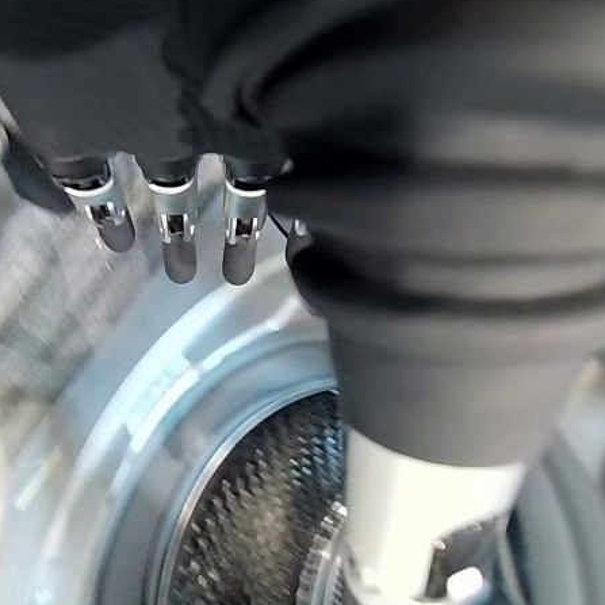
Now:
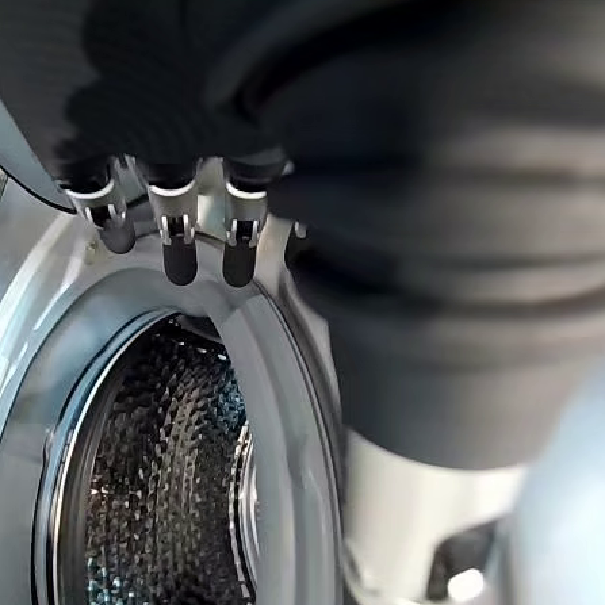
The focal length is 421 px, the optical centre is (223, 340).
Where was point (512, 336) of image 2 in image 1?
on the gripper
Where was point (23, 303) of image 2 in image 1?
[215, 319]
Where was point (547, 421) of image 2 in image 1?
on the gripper
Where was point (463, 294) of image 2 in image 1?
on the gripper
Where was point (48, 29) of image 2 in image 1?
on the gripper
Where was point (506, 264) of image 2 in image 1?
on the gripper
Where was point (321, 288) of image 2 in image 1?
on the gripper
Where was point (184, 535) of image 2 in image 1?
[254, 569]
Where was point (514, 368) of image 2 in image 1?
on the gripper
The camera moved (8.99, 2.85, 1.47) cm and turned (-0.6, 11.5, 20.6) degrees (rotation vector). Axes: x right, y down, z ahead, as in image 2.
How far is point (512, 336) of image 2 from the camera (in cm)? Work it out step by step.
In image 1: it moves with the camera, so can't triangulate
Depth ≈ 6.0 cm
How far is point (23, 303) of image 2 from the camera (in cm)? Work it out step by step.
In image 1: (215, 319)
Lens distortion: small
Without the rotation = (215, 319) rotated by (0.6, -11.5, -20.6) degrees = (123, 334)
Shift in x = 123 − 23 = 100 px
Pixels from centre = 123 − 223 = -100 px
Depth = (focal length × move right − pixels from centre × move ahead) / shift = (421 × 8.99 − (-100) × 1.47) / 100 = (3784.79 − (-147)) / 100 = 3931.79 / 100 = 39.3 cm
